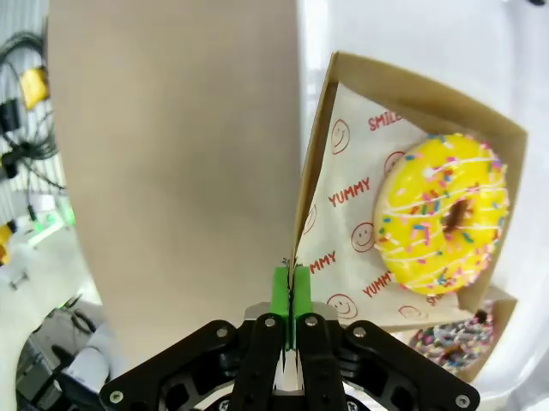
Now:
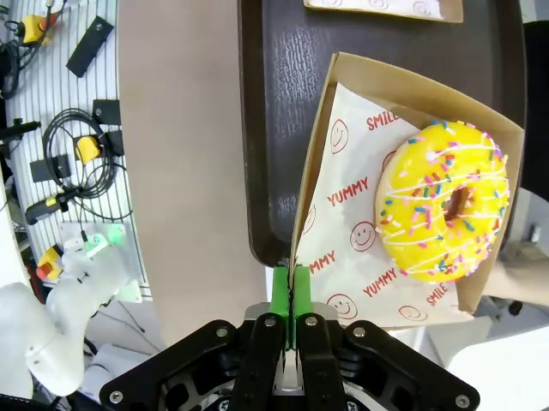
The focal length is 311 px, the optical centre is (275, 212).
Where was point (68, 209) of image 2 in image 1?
[17, 174]
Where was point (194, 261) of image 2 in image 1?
[166, 275]
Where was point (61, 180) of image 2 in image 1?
[9, 134]
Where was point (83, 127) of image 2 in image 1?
[33, 56]
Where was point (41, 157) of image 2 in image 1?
out of view
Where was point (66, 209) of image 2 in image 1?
[14, 174]
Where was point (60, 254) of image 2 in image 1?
[13, 234]
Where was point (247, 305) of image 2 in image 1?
hidden
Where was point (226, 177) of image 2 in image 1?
[228, 113]
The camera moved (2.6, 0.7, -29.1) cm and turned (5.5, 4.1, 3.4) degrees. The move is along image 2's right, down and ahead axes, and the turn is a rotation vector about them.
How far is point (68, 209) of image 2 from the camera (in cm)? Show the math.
In image 1: (17, 174)
Lens distortion: too large to triangulate
Depth by eye ~ 69.6 cm
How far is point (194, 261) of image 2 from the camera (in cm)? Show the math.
In image 1: (166, 275)
Lens distortion: too large to triangulate
Depth by eye ~ 58.2 cm
